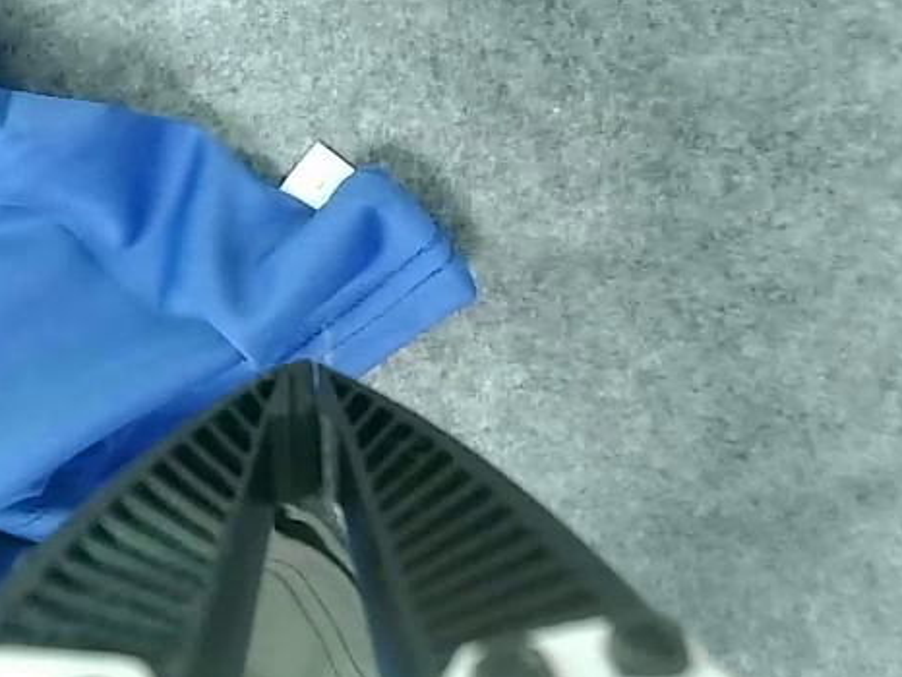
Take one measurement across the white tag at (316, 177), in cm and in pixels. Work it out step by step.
Actual size ≈ 1.6 cm
Endpoints: (298, 199), (337, 153)
Size in pixels = sqrt((337 - 298)^2 + (199 - 153)^2) = 60 px
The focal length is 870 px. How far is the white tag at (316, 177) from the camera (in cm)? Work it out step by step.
Distance = focal length * actual size / size in pixels = 870 * 1.6 / 60 = 23.2 cm
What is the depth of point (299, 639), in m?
0.245
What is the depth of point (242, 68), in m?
0.232
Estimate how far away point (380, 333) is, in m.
0.230
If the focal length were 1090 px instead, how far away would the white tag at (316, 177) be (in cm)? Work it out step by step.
Distance = focal length * actual size / size in pixels = 1090 * 1.6 / 60 = 29.1 cm
